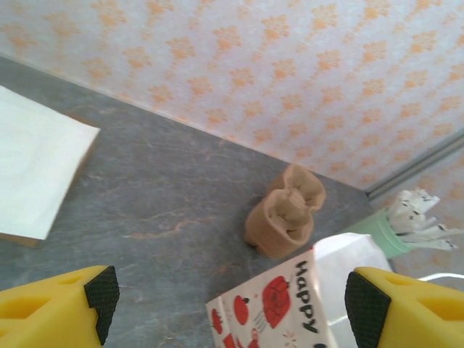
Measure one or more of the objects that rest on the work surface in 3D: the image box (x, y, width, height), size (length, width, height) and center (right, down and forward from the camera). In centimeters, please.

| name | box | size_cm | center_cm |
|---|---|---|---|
| brown cardboard cup holder | [245, 188, 69, 71] | [11.8, 10.7, 10.9] | [8.0, 10.8, 57.2] |

